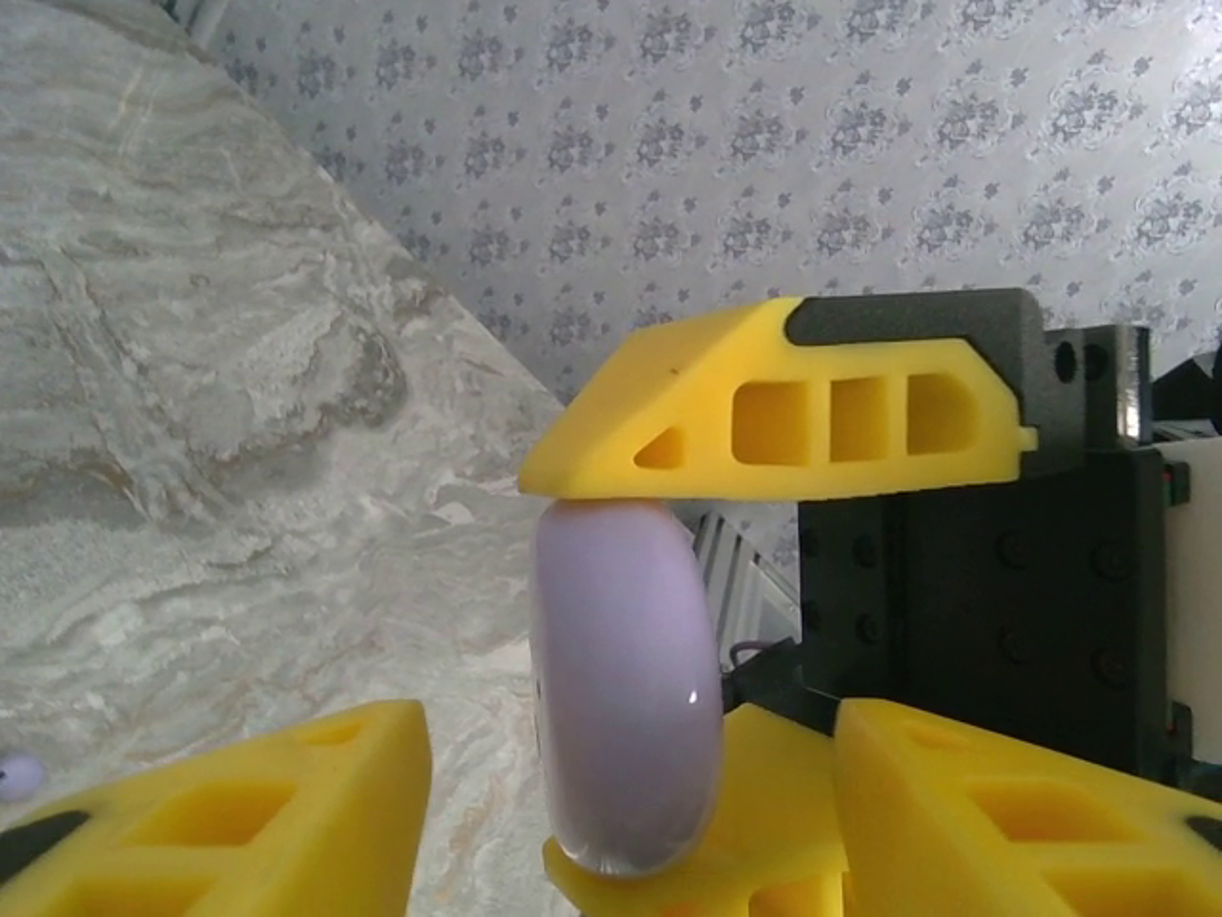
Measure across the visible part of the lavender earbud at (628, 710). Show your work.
Physical size: about 4.3 cm
Endpoints: (616, 502), (638, 874)
Size in the image = sqrt((638 - 616)^2 + (874 - 502)^2) = 373 px
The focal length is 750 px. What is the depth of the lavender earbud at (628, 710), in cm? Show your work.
Distance from the camera = focal length * physical size / size in the image = 750 * 4.3 / 373 = 8.6 cm
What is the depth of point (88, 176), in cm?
49.1
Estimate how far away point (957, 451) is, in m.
0.10
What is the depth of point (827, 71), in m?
0.63
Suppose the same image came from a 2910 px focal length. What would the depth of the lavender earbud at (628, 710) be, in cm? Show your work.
Distance from the camera = focal length * physical size / size in the image = 2910 * 4.3 / 373 = 33.5 cm
